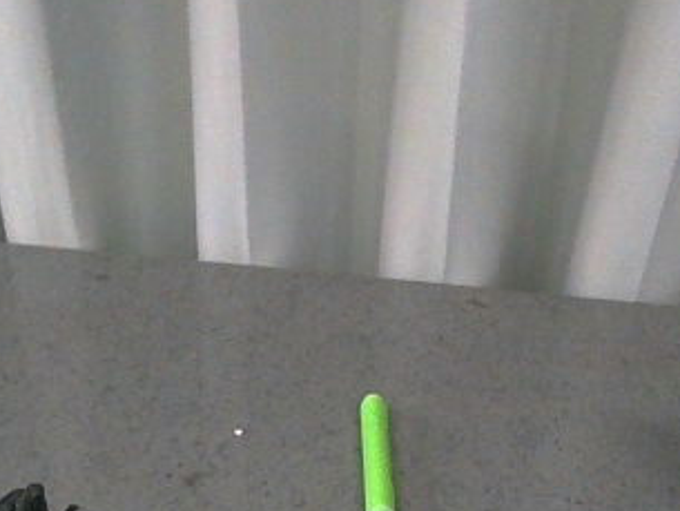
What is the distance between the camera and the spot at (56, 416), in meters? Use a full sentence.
The distance between the lens and the spot at (56, 416) is 0.515m.
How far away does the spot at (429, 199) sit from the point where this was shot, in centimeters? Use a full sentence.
The estimated depth of the spot at (429, 199) from the camera is 66.1cm.
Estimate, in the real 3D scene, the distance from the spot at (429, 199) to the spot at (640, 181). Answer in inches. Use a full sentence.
Taking depth into account, the spot at (429, 199) and the spot at (640, 181) are 5.9in apart.
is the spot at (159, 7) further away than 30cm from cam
yes
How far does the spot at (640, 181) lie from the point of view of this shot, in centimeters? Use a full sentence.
The z-distance from the camera to the spot at (640, 181) is 63.9cm.
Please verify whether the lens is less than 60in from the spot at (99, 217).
yes
